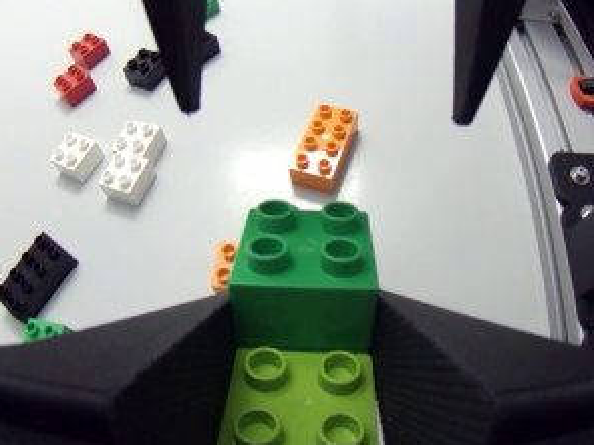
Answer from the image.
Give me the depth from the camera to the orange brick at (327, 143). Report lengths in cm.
31 cm

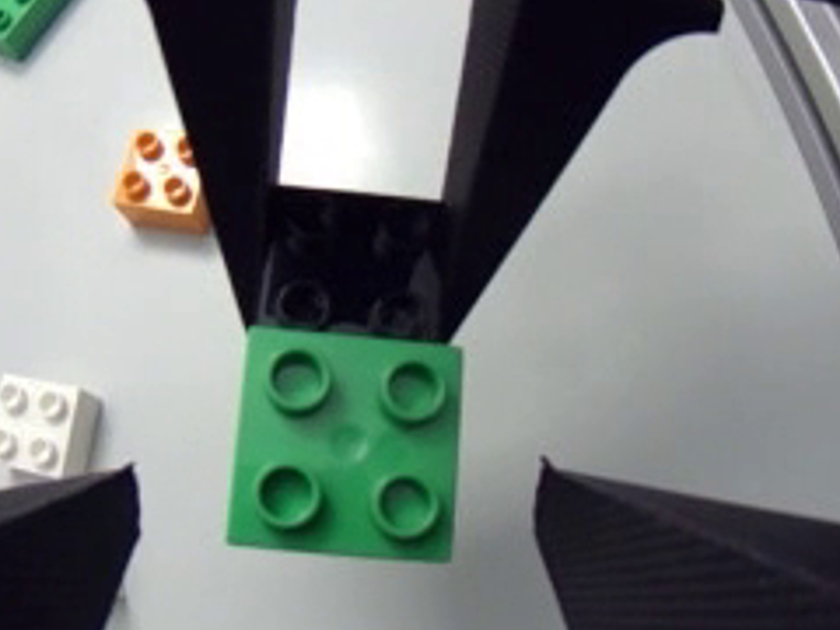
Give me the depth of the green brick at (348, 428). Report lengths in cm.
11 cm

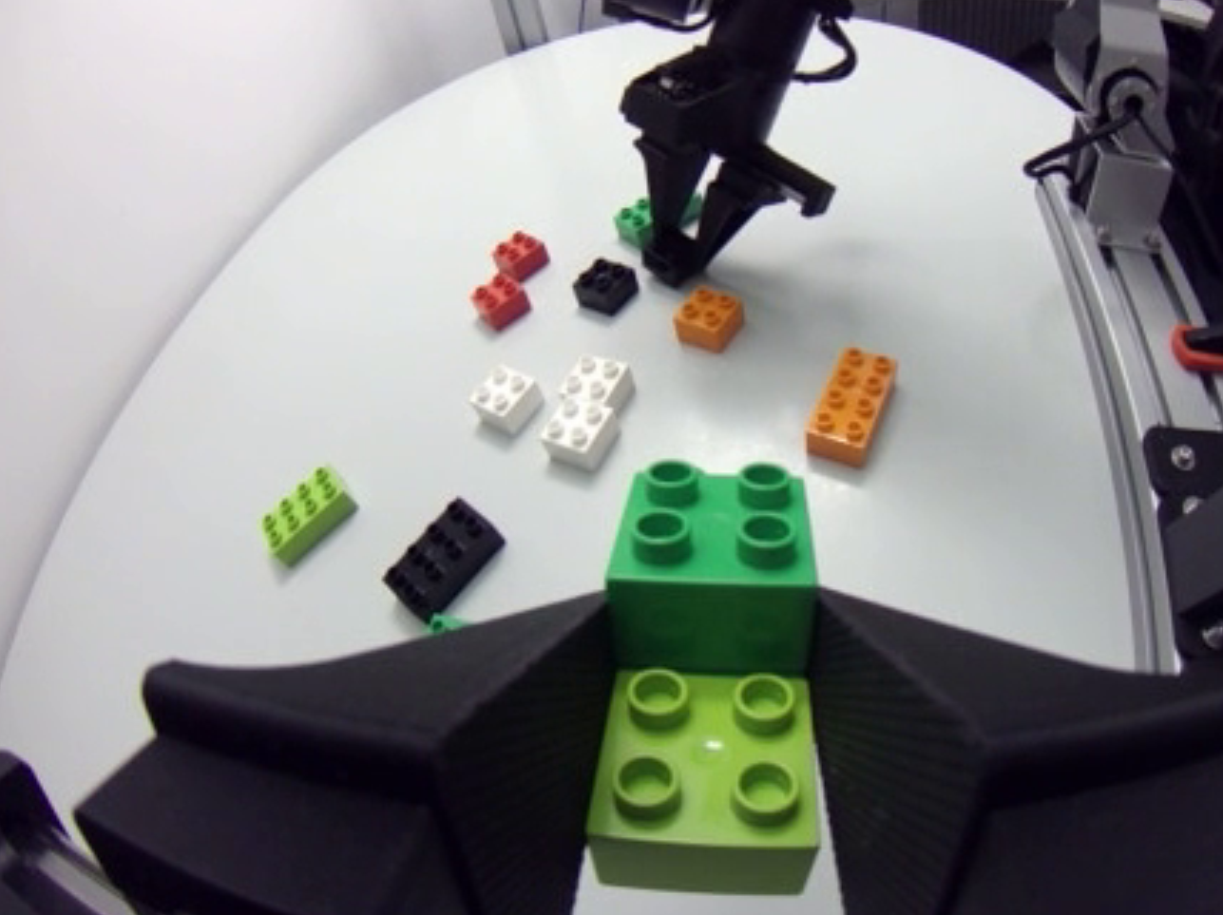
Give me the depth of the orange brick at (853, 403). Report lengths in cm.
33 cm

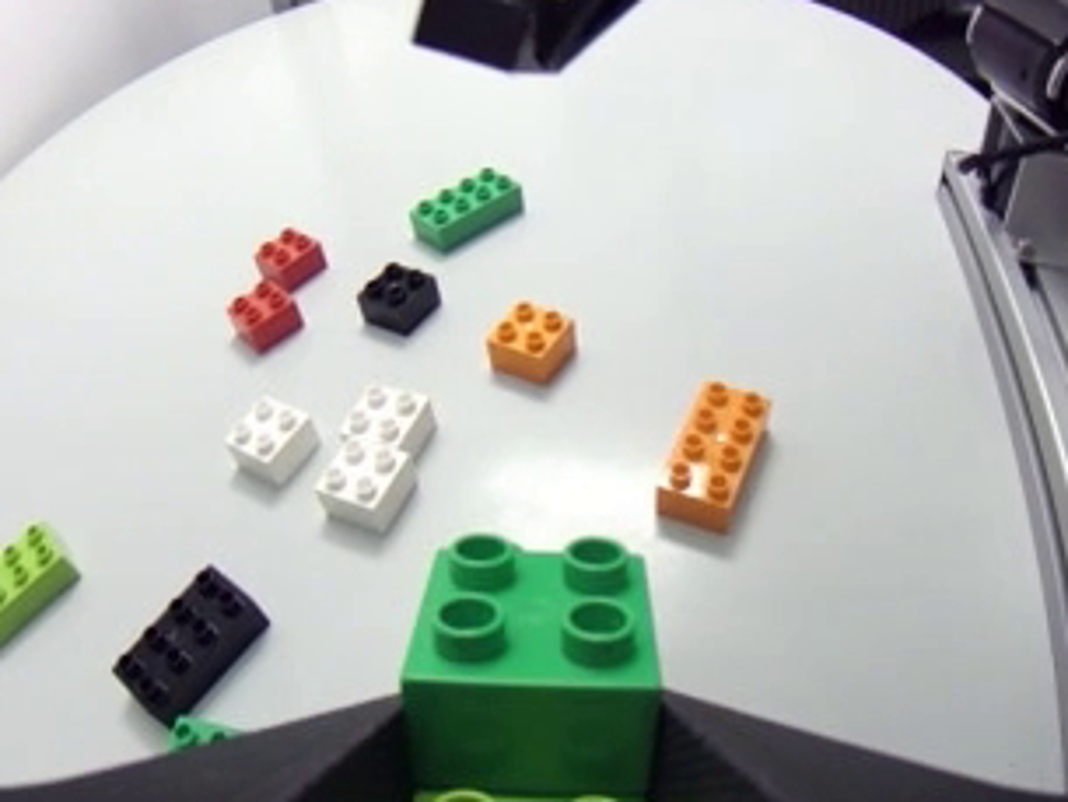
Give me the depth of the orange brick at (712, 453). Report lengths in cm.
32 cm

